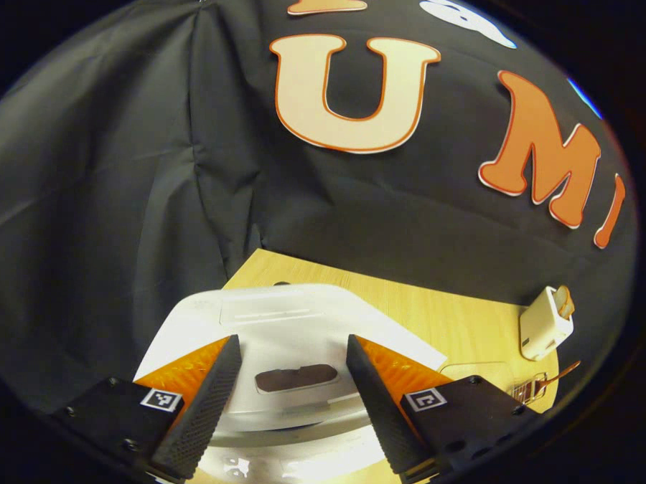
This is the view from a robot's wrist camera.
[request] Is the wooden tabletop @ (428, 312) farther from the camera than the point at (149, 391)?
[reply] Yes
